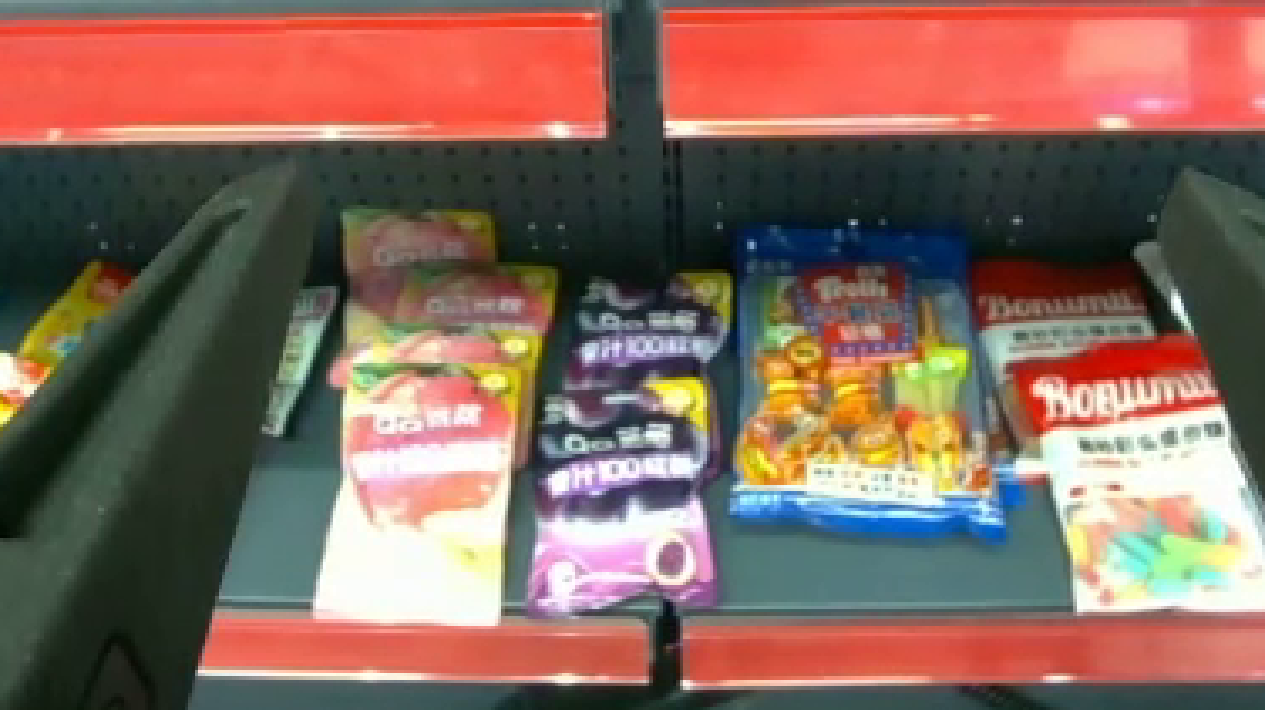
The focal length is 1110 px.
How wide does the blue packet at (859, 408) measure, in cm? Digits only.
14.5
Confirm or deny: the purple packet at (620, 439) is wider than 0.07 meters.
yes
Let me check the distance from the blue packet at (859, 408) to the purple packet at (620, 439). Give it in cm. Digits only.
14.9
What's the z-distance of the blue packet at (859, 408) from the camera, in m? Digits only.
0.681
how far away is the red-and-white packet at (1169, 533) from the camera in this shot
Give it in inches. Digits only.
25.0
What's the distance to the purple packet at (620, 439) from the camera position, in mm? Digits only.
692
